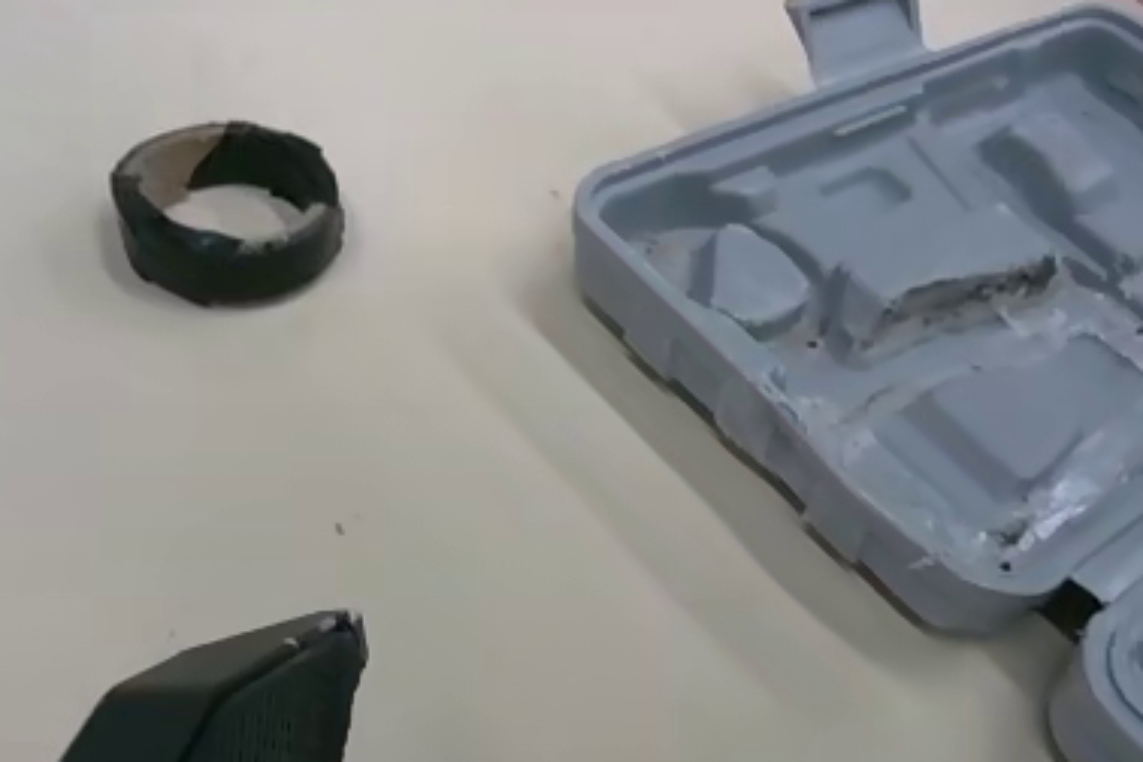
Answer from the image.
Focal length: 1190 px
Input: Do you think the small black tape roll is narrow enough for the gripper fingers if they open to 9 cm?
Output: yes
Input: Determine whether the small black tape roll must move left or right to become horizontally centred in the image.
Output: right
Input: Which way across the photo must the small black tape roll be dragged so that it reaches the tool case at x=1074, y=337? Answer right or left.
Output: right
